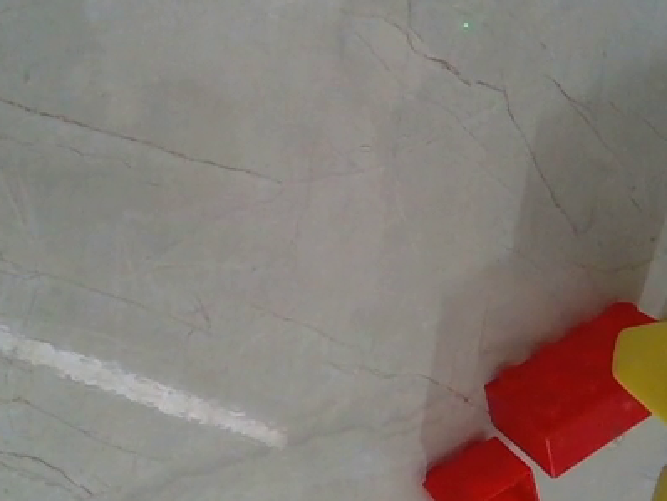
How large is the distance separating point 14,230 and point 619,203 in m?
0.187

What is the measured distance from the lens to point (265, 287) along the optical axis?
0.585ft

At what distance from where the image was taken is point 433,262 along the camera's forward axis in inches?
7.87

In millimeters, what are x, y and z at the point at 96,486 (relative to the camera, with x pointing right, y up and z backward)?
(-65, -65, -177)

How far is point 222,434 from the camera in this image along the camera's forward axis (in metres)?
0.189

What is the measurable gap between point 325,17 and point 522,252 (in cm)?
10.0

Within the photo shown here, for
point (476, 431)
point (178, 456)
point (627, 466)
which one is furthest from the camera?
point (627, 466)

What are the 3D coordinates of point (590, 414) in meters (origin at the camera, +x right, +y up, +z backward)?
(0.080, -0.051, -0.207)

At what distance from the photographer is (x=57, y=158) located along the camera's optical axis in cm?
14.5

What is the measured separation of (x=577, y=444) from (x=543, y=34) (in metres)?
0.126

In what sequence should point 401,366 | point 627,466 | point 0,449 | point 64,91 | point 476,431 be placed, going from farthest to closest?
point 627,466 → point 476,431 → point 401,366 → point 0,449 → point 64,91

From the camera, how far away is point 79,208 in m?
0.150

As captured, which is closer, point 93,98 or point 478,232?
point 93,98

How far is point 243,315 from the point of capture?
0.586 ft

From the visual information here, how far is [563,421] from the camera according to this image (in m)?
0.206

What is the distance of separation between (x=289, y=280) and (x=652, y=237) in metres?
0.140

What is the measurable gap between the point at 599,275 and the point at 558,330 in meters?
0.024

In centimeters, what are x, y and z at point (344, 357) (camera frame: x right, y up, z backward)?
(0.3, -3.2, -19.8)

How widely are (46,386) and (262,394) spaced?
5.9 centimetres

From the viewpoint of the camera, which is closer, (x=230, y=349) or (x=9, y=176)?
(x=9, y=176)

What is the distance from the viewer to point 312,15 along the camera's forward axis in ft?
0.519

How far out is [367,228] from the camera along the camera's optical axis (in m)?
0.186

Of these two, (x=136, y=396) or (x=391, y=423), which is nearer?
(x=136, y=396)
